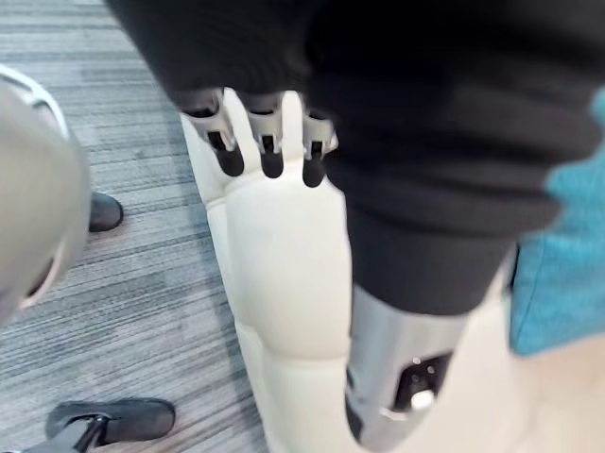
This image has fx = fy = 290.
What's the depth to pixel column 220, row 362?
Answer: About 551 millimetres.
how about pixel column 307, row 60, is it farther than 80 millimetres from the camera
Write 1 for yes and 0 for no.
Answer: 0
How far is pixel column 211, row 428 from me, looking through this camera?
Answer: Its depth is about 538 millimetres.
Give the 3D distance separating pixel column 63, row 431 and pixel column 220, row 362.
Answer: I'd say 247 millimetres.
